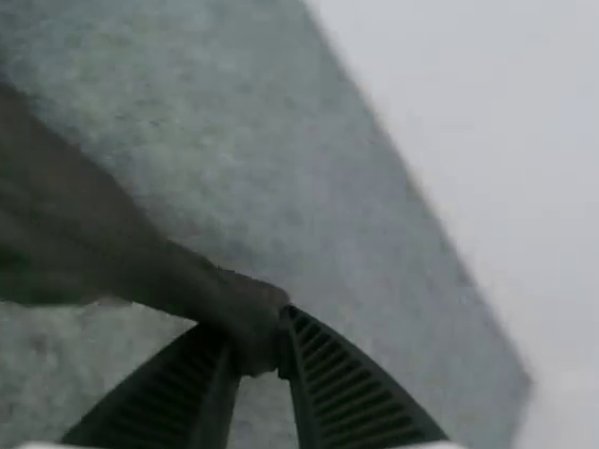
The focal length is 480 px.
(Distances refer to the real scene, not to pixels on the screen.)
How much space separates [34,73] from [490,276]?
1.525 feet

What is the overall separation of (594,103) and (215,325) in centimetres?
35.8

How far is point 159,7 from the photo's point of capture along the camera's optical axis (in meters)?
0.314

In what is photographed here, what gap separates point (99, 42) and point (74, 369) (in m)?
0.189

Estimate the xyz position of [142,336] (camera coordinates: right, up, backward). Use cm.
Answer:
(-9.4, -6.7, -29.0)

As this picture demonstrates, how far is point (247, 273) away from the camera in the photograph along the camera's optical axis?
345 mm

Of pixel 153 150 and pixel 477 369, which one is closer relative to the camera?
pixel 153 150

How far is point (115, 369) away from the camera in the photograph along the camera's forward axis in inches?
10.96

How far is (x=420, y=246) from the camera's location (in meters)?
0.487

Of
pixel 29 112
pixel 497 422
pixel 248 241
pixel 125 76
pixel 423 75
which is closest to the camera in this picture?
pixel 29 112

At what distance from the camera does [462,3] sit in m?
0.360

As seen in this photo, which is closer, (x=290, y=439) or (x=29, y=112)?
(x=29, y=112)

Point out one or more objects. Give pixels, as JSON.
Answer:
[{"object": "shirt", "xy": [63, 240]}]

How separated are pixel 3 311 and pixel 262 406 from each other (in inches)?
7.16

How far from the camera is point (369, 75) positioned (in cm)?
43.3

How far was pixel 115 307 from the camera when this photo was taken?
28.1 centimetres

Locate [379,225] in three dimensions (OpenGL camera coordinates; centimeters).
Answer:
(7.4, -0.1, -44.8)

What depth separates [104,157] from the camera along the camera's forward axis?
28.3 centimetres
